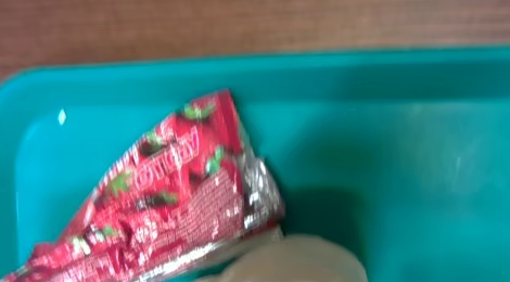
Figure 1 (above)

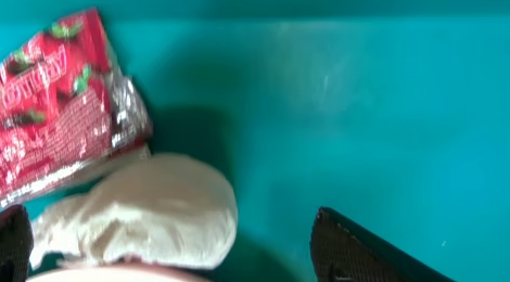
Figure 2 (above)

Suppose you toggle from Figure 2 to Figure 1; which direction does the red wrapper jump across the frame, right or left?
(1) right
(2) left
(1)
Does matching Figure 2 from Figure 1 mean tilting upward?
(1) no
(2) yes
(1)
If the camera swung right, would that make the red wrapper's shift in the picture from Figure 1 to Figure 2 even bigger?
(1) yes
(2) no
(1)
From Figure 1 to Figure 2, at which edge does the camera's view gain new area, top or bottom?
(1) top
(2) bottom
(2)
